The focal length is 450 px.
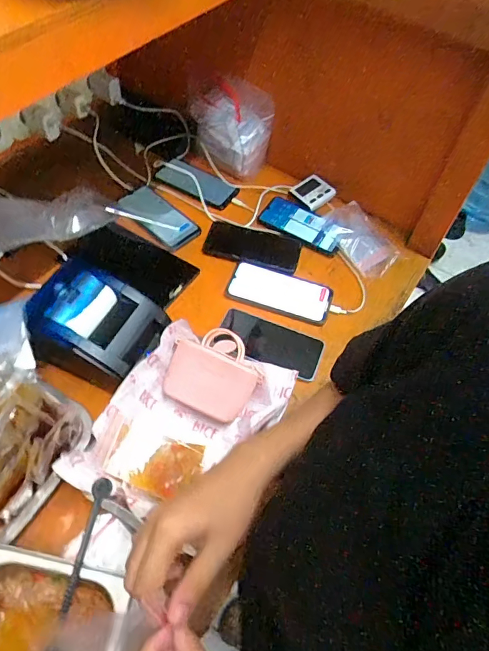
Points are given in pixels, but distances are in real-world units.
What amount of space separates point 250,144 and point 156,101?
231mm

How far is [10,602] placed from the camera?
0.442 meters

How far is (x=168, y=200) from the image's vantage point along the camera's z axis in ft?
2.915

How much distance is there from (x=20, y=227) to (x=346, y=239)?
565 millimetres

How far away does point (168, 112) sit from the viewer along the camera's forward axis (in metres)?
0.922

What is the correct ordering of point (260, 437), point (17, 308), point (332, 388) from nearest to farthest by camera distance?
point (260, 437), point (332, 388), point (17, 308)

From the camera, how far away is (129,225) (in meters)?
0.819

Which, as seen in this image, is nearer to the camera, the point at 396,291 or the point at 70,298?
the point at 70,298

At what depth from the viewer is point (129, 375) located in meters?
0.588

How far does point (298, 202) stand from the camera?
0.894 metres

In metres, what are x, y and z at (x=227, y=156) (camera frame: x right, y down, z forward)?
(-0.033, -0.338, 0.901)

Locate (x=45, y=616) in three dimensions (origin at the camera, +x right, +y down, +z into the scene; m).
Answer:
(-0.193, 0.282, 0.436)

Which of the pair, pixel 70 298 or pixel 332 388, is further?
pixel 70 298

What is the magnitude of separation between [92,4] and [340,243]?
529mm

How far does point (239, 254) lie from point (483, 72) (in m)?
0.465

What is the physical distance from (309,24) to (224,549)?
0.763 meters

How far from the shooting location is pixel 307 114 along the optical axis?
2.968 feet

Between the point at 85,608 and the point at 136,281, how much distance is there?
19.58 inches

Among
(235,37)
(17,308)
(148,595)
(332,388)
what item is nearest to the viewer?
(148,595)

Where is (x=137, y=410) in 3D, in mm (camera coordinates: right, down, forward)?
(-143, 114, 605)

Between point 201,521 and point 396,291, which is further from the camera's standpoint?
point 396,291

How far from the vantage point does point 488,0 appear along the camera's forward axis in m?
0.565

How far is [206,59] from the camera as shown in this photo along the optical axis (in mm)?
832
